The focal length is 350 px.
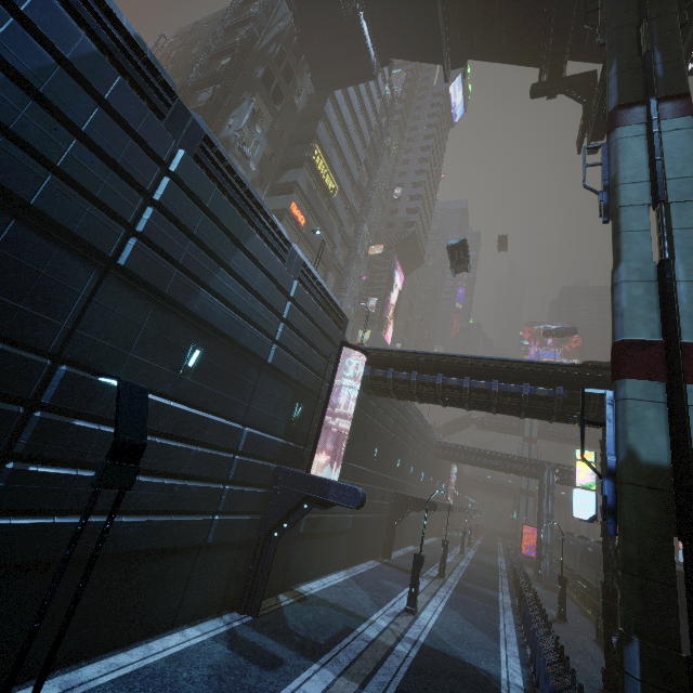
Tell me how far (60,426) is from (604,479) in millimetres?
12050

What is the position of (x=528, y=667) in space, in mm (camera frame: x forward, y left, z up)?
(13750, -7240, -12740)

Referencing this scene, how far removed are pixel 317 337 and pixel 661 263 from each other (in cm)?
1185

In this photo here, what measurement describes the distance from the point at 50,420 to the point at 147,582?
5.36 m

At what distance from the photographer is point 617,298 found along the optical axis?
9.66 meters

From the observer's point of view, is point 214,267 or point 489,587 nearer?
point 214,267

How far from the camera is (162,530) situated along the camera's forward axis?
9.18 m

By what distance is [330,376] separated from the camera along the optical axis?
1716 cm

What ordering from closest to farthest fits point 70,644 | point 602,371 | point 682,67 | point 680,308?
point 70,644 → point 680,308 → point 682,67 → point 602,371

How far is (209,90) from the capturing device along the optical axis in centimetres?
2922

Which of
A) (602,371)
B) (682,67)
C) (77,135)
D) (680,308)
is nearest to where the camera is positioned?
(77,135)

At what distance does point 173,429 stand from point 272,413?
15.0 feet

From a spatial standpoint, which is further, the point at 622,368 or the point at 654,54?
the point at 654,54

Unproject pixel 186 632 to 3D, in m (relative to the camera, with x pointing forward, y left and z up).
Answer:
(10.03, 4.62, -8.29)

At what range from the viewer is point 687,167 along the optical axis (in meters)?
10.3

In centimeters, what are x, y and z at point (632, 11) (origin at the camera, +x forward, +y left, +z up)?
(1359, -1123, 1314)

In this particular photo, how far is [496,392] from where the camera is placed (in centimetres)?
1670

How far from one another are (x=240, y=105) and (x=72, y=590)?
97.7ft

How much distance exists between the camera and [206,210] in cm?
974

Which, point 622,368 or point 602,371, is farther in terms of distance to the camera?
point 602,371

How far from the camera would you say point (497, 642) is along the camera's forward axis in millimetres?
15539

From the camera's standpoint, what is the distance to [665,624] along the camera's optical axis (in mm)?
6836

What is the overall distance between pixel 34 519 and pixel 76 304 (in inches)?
166
